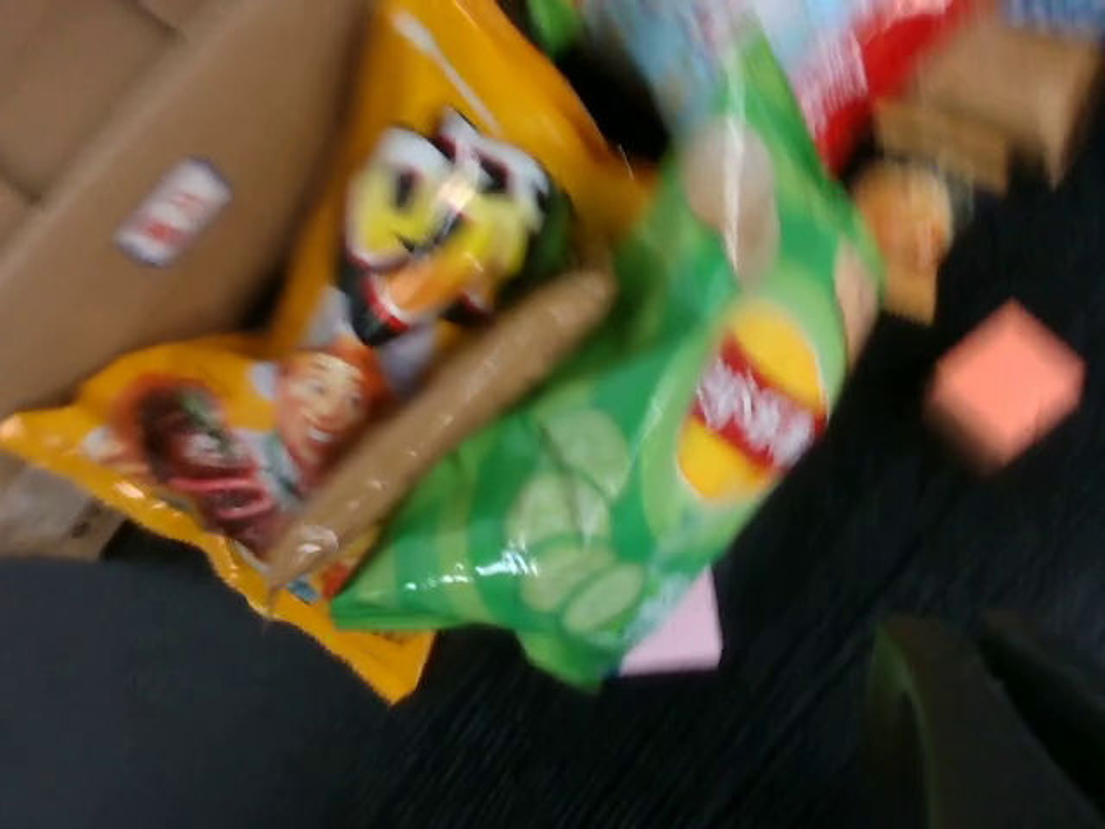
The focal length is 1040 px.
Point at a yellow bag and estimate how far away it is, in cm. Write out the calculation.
Position in the image: (209, 436)
Opposite edges: (141, 522), (548, 64)
Span in the image = sqrt((548 - 141)^2 + (522 - 64)^2) = 613 px
Real span ≈ 20.9 cm
Distance from the camera = focal length * real span / span in the image = 1040 * 20.9 / 613 = 35.5 cm
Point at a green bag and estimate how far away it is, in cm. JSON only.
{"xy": [565, 527], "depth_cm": 28.4}
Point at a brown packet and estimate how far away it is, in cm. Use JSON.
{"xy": [543, 329], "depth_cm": 29.9}
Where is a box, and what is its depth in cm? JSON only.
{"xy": [166, 189], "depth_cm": 33.6}
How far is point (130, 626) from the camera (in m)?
0.443
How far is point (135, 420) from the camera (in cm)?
34.1
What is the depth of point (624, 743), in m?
0.394
